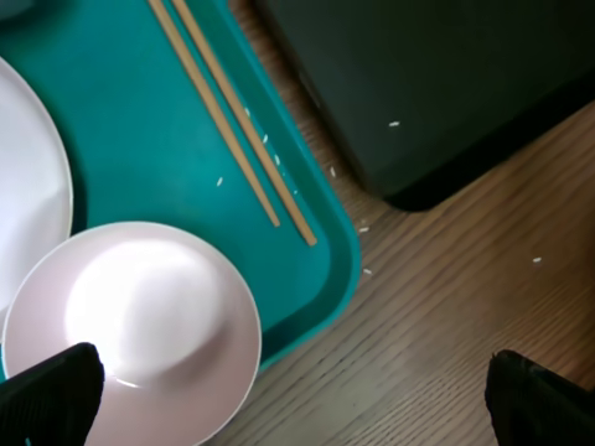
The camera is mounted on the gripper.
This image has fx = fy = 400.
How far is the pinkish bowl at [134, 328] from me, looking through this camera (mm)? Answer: 233 millimetres
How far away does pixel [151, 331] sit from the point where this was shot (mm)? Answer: 235 millimetres
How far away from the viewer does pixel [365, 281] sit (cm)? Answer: 26.3 centimetres
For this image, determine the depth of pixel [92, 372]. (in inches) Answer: 3.6 inches
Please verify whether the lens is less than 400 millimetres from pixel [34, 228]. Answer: yes
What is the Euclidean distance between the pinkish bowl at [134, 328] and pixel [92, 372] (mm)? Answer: 152 millimetres
